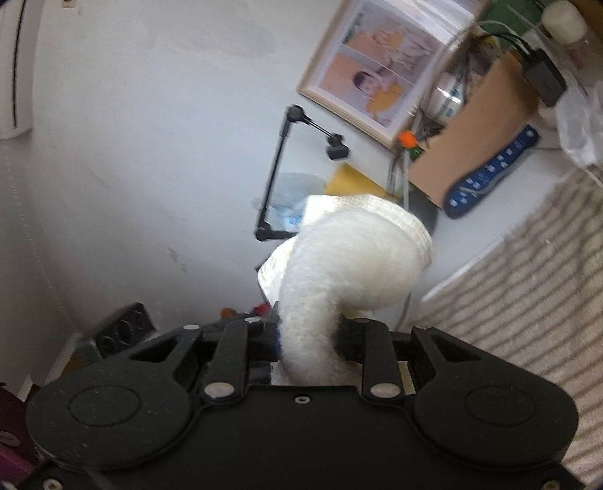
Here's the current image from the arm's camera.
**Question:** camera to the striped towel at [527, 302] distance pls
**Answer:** 20 centimeters

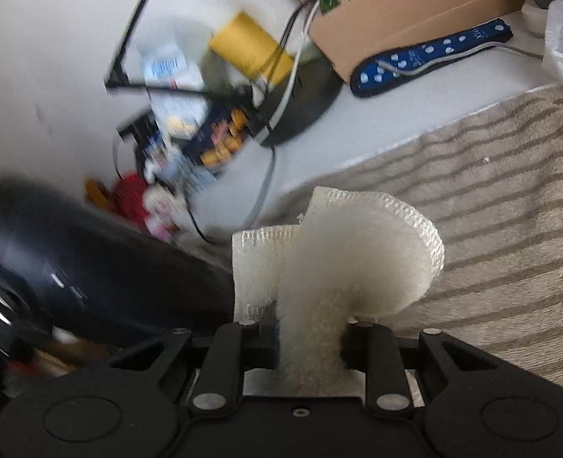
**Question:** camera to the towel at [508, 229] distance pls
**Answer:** 14 centimeters

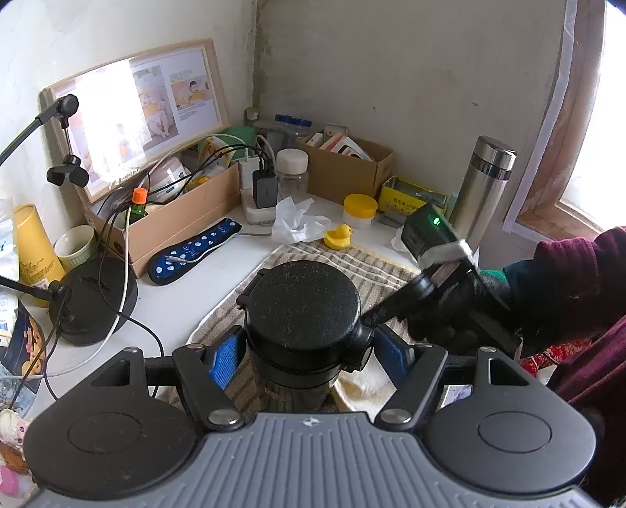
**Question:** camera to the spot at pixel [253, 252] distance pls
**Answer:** 49 centimeters

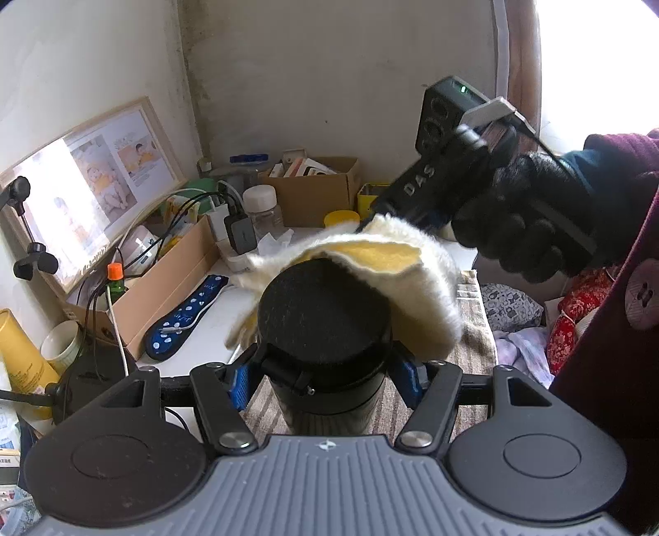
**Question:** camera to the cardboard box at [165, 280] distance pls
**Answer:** 44 centimeters

